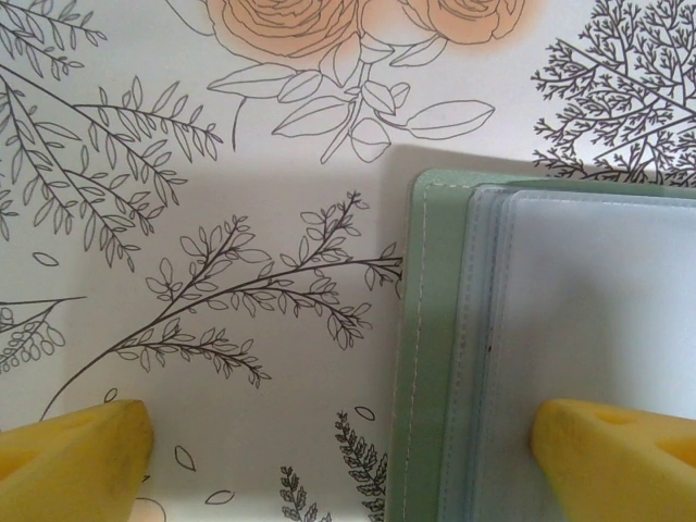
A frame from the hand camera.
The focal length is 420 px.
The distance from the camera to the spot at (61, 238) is 9.4 cm.
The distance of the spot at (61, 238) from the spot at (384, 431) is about 8.6 cm.
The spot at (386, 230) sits 9.7 cm from the camera.
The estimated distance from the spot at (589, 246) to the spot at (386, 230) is 4.3 cm.
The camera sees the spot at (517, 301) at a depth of 8.8 cm.
